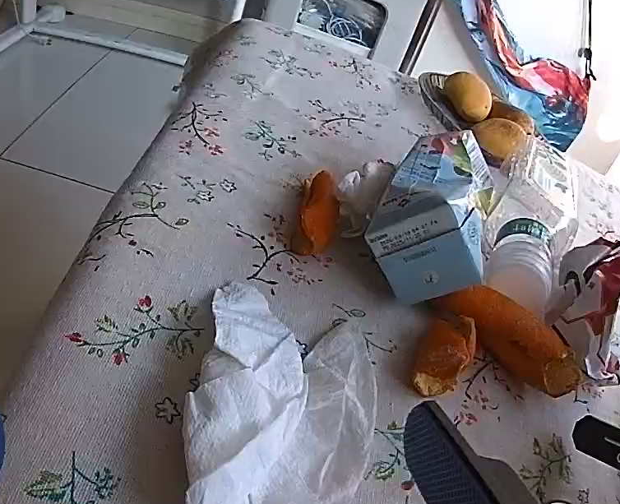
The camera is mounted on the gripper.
Question: Which is nearer to us in this shot, point (238, 386) or point (569, 185)?
(A) point (238, 386) (B) point (569, 185)
Answer: A

Question: Report the depth value at point (401, 425).
(A) 366 mm (B) 113 mm (C) 62 mm (D) 203 mm
Answer: D

Question: Which has the lower depth value, point (11, 52) or point (240, 445)?
(A) point (240, 445) (B) point (11, 52)
Answer: A

Question: What's the range from the camera to point (598, 75)?
(A) 3451 mm (B) 6004 mm (C) 1983 mm (D) 1140 mm
Answer: D

Question: Estimate the distance from the camera to point (534, 191).
(A) 976 mm (B) 440 mm (C) 655 mm (D) 296 mm
Answer: D

